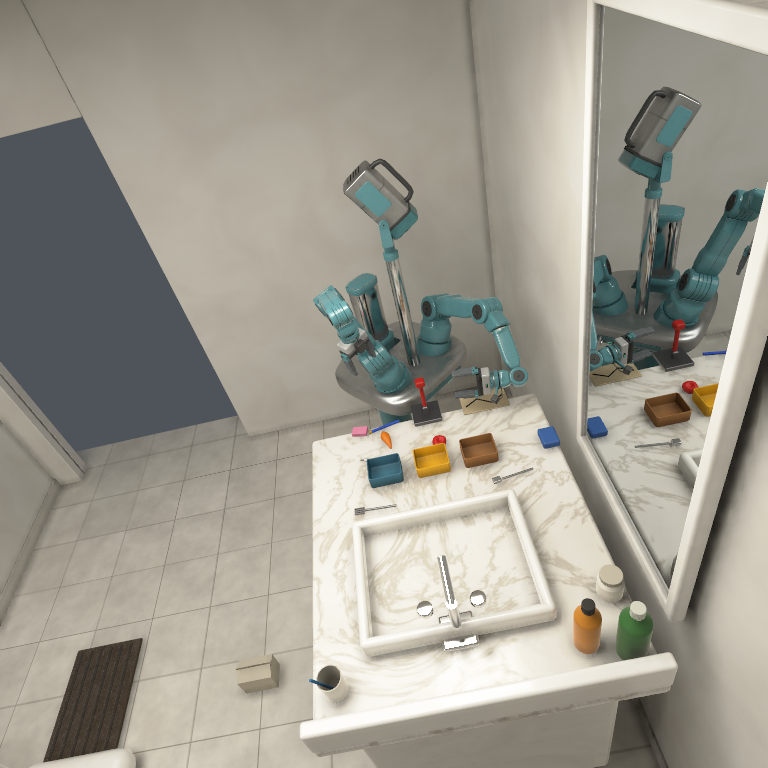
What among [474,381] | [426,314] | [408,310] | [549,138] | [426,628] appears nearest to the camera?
[426,628]

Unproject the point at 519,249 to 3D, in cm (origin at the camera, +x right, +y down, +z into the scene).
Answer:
(56.7, -56.3, 236.1)

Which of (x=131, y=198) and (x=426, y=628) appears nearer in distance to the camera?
(x=426, y=628)

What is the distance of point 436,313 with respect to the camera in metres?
2.339

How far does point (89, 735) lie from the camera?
7.947 ft

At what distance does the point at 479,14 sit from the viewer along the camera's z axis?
2158 mm

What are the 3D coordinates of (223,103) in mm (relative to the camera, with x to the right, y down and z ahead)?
(-689, -1204, 2421)

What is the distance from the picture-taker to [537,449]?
197.9 centimetres

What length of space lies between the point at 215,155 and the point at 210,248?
0.463 m

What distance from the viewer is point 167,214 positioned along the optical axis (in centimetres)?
270.1

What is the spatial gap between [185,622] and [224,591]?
0.223 meters

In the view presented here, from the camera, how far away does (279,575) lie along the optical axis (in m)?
2.851

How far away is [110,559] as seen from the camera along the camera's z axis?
3.151m

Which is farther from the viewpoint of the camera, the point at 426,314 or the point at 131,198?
the point at 131,198

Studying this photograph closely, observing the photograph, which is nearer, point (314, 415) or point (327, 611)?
point (327, 611)

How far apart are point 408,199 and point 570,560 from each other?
1.272 metres

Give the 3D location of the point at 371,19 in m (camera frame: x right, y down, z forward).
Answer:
(-0.051, -1.473, 2.280)

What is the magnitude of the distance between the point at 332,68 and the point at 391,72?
251mm

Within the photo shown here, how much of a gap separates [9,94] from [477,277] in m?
2.275

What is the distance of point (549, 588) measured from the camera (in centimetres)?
154.6

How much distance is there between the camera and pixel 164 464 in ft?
11.972

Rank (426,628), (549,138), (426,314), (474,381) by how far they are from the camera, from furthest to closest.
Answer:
(474,381) → (426,314) → (549,138) → (426,628)

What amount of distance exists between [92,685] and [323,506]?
1.590 m
